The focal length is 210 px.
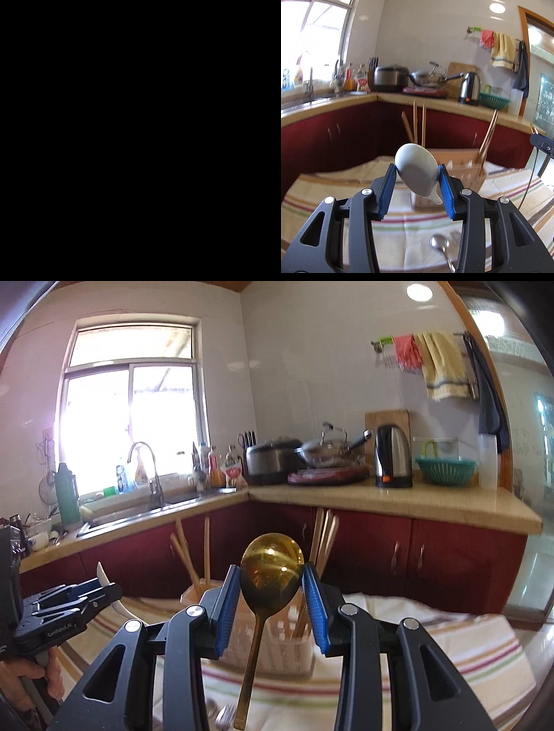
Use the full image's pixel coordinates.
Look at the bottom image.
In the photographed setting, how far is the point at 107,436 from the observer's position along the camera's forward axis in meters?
1.026

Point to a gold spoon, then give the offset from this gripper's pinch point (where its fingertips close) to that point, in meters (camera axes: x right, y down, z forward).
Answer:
[270, 571], offset (-0.001, -0.007, -0.013)

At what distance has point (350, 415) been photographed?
107.0cm

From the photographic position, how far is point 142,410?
1.162 metres

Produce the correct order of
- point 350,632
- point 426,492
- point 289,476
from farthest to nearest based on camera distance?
1. point 289,476
2. point 426,492
3. point 350,632

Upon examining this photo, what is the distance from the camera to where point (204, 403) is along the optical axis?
137.3cm

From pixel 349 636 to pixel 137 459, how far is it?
1.450 metres

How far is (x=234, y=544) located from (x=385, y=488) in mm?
691

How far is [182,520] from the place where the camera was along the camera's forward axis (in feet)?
2.608

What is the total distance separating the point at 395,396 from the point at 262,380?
1105 millimetres

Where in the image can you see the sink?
(163, 506)

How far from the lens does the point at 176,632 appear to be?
0.062 m

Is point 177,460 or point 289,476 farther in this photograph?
point 177,460

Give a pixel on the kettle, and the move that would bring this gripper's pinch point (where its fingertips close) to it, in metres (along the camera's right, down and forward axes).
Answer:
[393, 458], offset (0.419, -0.243, 0.487)

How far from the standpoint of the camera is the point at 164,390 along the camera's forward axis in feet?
4.095

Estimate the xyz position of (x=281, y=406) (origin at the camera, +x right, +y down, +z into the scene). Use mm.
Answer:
(80, -846, 1443)

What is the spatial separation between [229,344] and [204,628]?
82.35 inches

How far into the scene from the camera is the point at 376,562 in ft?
1.940

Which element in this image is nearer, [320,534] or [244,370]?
[320,534]

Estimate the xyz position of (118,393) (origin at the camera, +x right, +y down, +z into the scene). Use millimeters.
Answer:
(-1072, -881, 1013)
